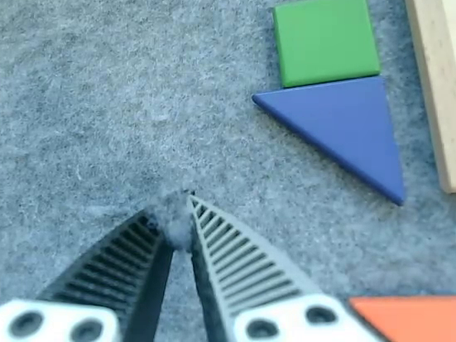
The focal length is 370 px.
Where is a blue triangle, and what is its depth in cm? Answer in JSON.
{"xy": [342, 116], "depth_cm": 13.3}
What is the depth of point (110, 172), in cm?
16.2
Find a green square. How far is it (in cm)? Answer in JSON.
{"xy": [325, 37], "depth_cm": 14.0}
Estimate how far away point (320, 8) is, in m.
0.142
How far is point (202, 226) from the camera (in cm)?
11.3
